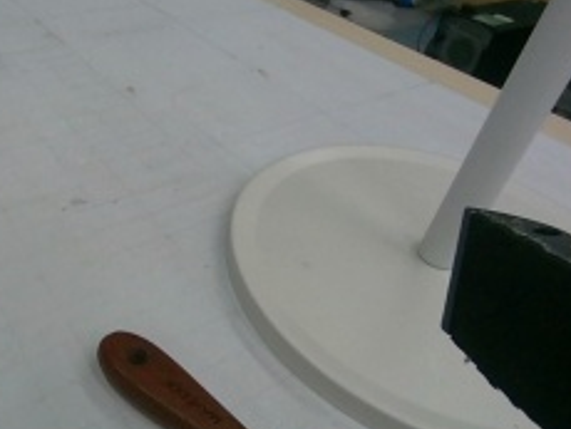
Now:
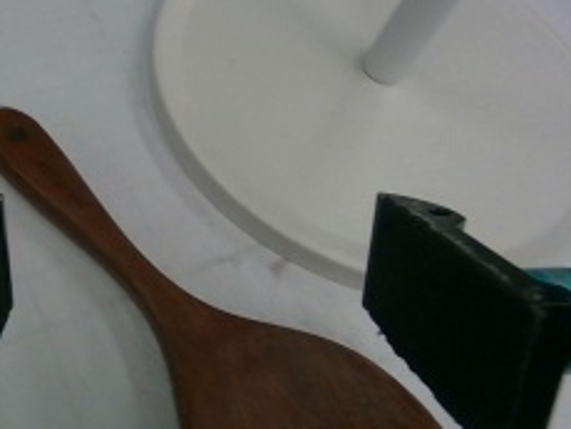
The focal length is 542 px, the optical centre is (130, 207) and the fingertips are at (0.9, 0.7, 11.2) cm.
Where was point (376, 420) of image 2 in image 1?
out of view
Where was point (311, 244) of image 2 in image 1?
out of view
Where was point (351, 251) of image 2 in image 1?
out of view
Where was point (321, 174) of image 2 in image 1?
[423, 360]
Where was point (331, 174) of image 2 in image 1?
[432, 359]
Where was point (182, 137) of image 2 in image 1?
[288, 340]
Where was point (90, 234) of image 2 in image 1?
out of view
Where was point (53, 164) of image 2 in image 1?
[180, 383]
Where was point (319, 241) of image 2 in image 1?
out of view
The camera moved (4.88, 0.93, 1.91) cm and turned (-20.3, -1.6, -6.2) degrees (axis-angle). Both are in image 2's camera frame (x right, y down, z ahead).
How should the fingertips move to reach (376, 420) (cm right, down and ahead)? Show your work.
In image 1: out of view, so can't triangulate
Estimated depth ≈ 15.5 cm
Right of the camera = (x − centre x) × depth ÷ focal length = (376 − 130) × 15.5 ÷ 542 = 7.0 cm
Down from the camera = (y − centre y) × depth ÷ focal length = (420 − 207) × 15.5 ÷ 542 = 6.1 cm
Offset = (right, down, depth) − fingertips = (7.0, 6.1, 15.5) − (0.9, 0.7, 11.2) = (6.1, 5.4, 4.3) cm
If I closed now, would that point be between the fingertips? no
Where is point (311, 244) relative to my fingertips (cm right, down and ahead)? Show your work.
In image 1: out of view, so can't triangulate
Estimated depth ≈ 18.6 cm
Right of the camera = (x − centre x) × depth ÷ focal length = (311 − 130) × 18.6 ÷ 542 = 6.2 cm
Down from the camera = (y − centre y) × depth ÷ focal length = (244 − 207) × 18.6 ÷ 542 = 1.3 cm
Offset = (right, down, depth) − fingertips = (6.2, 1.3, 18.6) − (0.9, 0.7, 11.2) = (5.3, 0.6, 7.4) cm
If I closed now, would that point be between the fingertips? no
